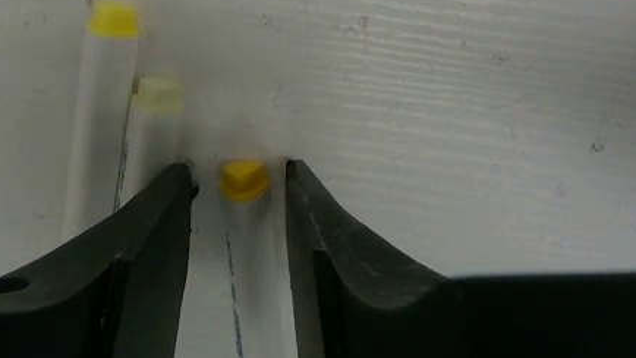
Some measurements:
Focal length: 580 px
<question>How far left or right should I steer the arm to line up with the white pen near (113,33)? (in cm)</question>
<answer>left by 3</answer>
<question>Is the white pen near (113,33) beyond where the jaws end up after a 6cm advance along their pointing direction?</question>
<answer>no</answer>
